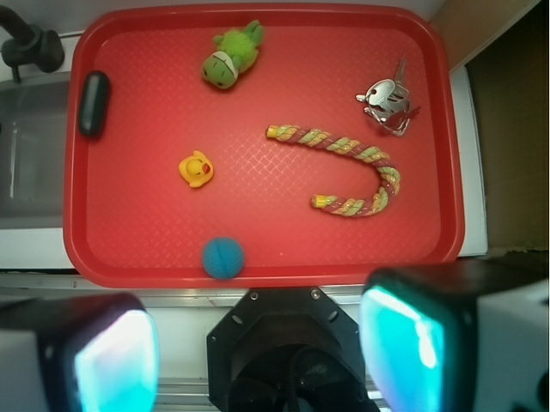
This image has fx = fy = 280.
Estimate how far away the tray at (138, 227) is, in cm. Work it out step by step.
Real size ≈ 41.5 cm
Opposite edges: (67, 148), (456, 142)
Size in pixels = √((456 − 67)² + (148 − 142)²) = 389 px
Distance from the camera = focal length × real size / size in pixels = 280 × 41.5 / 389 = 29.9 cm
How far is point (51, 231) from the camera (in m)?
0.309
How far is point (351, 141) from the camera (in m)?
0.288
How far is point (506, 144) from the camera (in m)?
0.274
